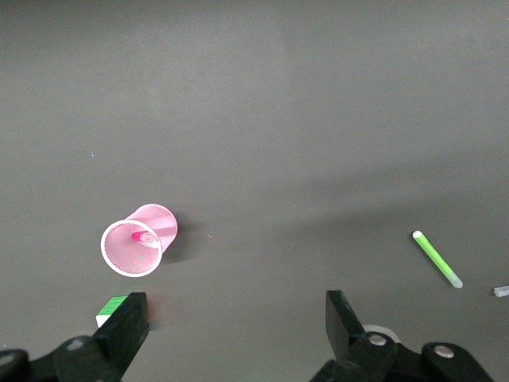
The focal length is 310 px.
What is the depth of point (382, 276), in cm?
54.5
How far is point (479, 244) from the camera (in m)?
0.523
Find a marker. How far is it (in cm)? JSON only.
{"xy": [417, 235], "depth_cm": 51.4}
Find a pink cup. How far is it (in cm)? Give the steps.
Position in the image: (135, 242)
Opposite edges: (106, 263), (176, 221)
Apparent size = √((176 − 106)² + (263 − 221)²) = 82 px
True size ≈ 12.5 cm
Distance from the camera = focal length × true size / apparent size = 310 × 12.5 / 82 = 47.3 cm
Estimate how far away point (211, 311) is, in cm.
57.8
